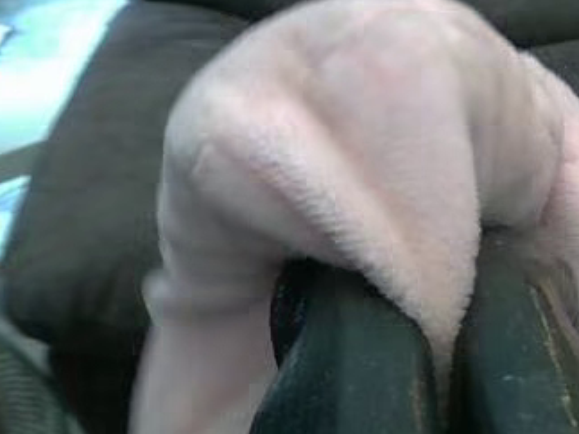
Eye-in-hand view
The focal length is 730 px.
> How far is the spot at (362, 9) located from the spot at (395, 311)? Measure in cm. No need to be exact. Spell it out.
Four centimetres
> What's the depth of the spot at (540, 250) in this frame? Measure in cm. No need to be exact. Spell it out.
Nine centimetres
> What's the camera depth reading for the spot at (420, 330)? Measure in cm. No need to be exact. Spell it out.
Seven centimetres
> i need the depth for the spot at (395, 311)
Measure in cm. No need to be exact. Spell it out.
Seven centimetres
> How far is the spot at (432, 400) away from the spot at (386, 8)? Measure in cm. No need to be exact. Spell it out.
Five centimetres
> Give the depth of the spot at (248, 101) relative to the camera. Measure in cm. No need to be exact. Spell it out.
Eight centimetres
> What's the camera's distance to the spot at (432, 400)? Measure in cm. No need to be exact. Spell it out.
Six centimetres
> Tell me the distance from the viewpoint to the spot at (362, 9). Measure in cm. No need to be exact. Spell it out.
Nine centimetres
